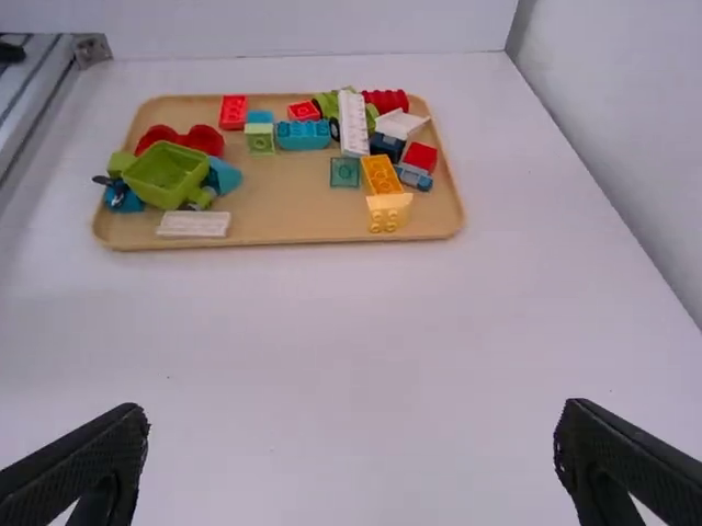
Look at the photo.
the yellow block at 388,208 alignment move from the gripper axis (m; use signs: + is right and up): [+0.034, -0.060]
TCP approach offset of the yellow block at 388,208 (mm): 338
